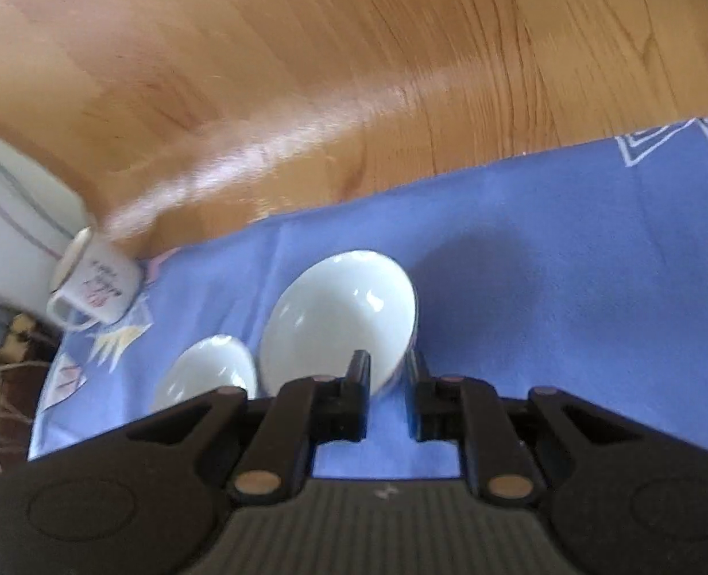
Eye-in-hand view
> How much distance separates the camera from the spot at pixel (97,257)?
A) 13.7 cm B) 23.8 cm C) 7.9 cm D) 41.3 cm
D
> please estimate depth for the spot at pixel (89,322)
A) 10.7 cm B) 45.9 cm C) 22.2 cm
B
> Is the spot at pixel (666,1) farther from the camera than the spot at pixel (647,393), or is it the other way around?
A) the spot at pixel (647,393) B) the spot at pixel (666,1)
B
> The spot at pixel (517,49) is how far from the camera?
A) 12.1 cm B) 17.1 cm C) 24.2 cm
C
